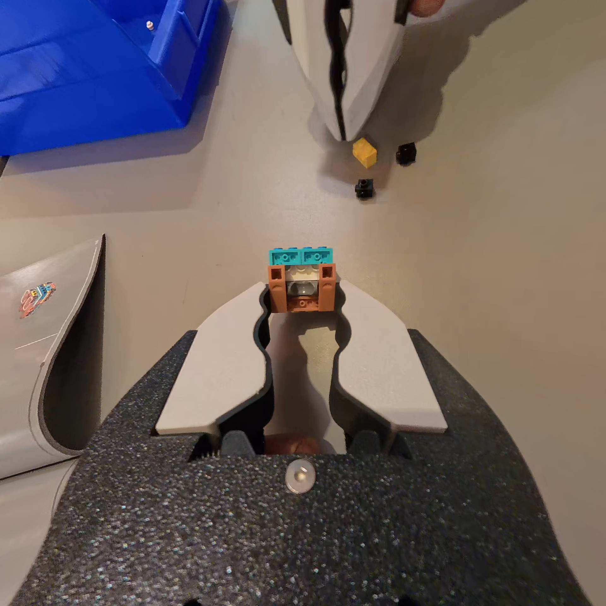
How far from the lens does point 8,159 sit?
0.30 metres

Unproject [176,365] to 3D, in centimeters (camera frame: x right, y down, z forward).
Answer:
(-3.9, 1.9, 7.9)

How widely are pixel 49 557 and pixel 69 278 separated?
8.92 inches

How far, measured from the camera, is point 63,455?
0.15 metres

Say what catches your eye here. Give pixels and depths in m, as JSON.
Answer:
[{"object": "blue plastic bin", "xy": [98, 72], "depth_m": 0.188}, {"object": "yellow brick", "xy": [364, 152], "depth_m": 0.169}, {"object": "curled instruction booklet", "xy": [42, 344], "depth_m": 0.166}]

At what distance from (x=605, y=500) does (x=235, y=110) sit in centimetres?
33.6

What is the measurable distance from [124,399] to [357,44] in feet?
0.62

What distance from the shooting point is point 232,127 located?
22.2 cm

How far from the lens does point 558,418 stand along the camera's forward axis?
4.55 inches

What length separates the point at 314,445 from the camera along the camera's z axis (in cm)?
13.4

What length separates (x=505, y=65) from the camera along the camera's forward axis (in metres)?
0.17

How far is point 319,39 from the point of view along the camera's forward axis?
137 mm

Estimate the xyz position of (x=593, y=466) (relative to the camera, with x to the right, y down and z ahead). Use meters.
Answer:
(0.124, 0.070, 0.108)

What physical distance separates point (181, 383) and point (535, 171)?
212 mm

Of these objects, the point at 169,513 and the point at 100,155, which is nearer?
the point at 169,513

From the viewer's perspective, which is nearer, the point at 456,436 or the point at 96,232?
the point at 456,436

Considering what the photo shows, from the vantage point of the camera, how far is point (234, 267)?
18.1 centimetres

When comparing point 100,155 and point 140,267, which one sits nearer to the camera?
point 140,267
